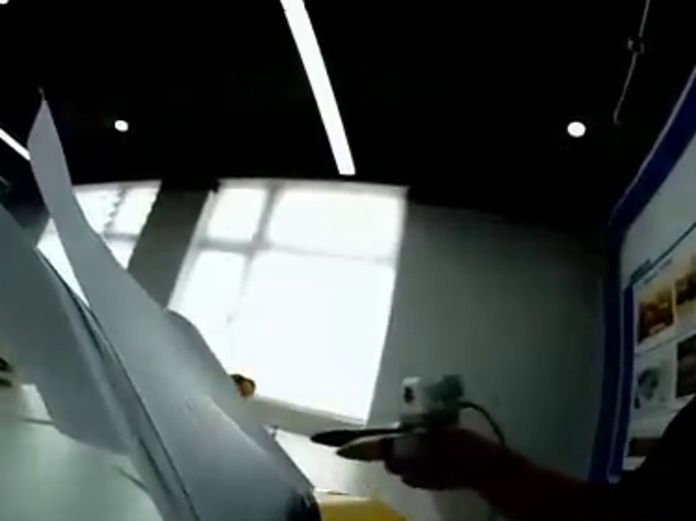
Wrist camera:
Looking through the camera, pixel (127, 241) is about 3.33 metres away.
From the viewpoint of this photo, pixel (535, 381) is 2.25 metres away.
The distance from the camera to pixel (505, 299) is 2.54 metres.
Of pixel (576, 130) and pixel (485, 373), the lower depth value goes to pixel (576, 130).
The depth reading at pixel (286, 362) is 2.58 metres.
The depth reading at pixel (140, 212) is 3.47 metres.
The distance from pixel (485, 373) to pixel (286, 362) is 1.33 metres.
